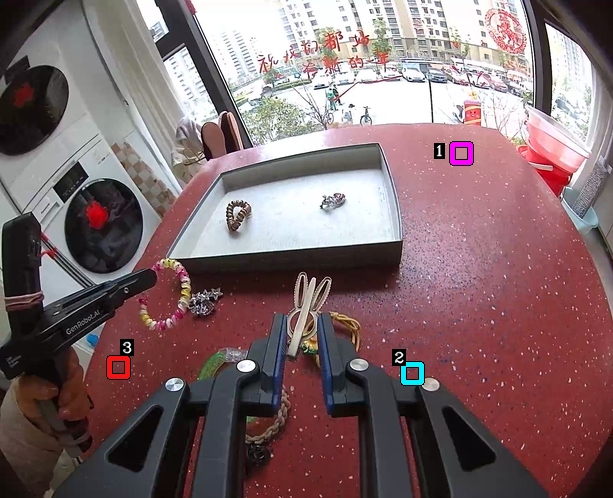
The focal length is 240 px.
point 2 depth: 15.5 cm
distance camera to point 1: 30.5 cm
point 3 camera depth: 23.5 cm
